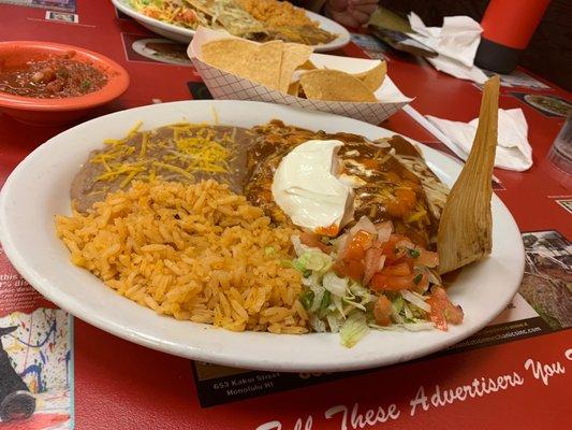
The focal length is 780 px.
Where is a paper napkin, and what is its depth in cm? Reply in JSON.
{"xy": [507, 138], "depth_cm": 70.0}
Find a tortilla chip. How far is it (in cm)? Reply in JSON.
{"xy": [247, 59], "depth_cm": 62.1}
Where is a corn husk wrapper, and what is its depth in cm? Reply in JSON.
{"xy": [471, 194], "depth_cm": 47.7}
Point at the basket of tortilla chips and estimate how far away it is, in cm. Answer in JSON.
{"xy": [295, 77], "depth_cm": 64.8}
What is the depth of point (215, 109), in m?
0.584
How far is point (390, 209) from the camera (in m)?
0.489
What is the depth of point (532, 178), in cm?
66.8
